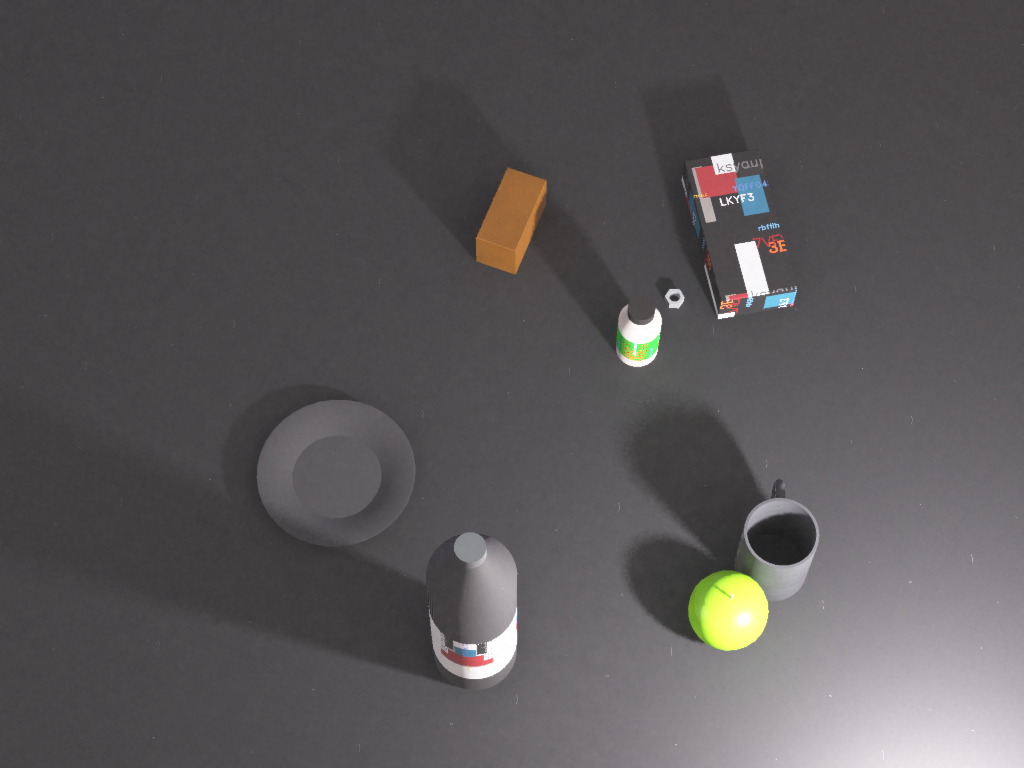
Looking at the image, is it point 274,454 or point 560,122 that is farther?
point 560,122

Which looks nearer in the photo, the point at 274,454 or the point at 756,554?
the point at 756,554

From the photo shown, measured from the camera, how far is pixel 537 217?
2.480 m

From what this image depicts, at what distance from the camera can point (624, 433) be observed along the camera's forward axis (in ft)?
7.825

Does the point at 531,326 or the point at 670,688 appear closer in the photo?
the point at 670,688

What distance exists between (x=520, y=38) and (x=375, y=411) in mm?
526

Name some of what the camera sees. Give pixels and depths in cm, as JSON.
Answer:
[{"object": "nut", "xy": [674, 293], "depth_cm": 245.2}, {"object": "bottle", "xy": [638, 332], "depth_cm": 235.1}]

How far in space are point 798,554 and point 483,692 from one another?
1.218 feet

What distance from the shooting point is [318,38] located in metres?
2.602

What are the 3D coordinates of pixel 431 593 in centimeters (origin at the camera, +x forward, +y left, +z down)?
(205.9, 7.7, 20.0)

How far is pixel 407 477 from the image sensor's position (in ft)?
7.699

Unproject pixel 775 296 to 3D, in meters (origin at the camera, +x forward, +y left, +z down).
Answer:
(2.419, -0.296, -0.098)

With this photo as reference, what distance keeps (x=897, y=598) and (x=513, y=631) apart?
0.433 meters

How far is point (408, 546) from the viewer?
7.642 feet

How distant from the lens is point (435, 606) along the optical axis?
2069mm

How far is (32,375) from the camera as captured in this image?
2414 mm

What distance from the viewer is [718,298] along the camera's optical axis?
2.418 metres

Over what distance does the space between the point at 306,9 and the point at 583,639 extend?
33.98 inches
